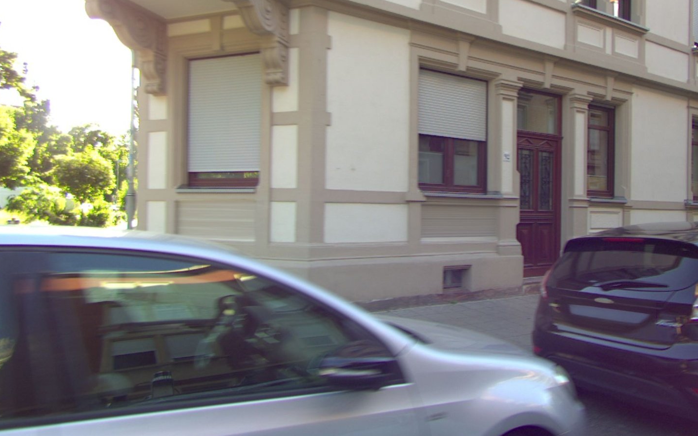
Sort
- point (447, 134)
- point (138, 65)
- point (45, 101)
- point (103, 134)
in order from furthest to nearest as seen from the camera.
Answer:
1. point (103, 134)
2. point (45, 101)
3. point (447, 134)
4. point (138, 65)

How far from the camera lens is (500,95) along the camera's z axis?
755cm

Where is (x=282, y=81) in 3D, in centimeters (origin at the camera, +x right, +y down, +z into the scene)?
(-85, -169, 617)

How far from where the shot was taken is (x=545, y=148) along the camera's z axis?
8.53 meters

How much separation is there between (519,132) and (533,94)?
5.21ft

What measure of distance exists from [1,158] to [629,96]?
99.9ft

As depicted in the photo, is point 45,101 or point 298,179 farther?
point 45,101

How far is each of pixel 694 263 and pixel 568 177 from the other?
5.87m

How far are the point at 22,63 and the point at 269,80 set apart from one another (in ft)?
48.2

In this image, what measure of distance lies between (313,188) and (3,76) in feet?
46.6

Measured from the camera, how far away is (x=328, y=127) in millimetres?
6227

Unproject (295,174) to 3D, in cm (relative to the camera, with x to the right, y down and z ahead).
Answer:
(-68, -54, 615)

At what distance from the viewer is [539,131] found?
327 inches

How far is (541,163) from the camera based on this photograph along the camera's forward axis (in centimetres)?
846

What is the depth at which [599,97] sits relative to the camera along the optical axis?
29.7 feet

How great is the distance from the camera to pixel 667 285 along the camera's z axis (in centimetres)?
291

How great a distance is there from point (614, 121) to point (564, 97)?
1559mm

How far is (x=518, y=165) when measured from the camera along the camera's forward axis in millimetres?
8122

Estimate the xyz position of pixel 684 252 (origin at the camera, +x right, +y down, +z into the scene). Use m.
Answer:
(2.24, 0.22, 3.11)

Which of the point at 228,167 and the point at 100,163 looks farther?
the point at 100,163

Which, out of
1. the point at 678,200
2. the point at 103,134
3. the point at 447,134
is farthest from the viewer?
the point at 103,134

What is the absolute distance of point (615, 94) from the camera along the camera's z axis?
9070mm

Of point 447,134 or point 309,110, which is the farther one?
point 447,134
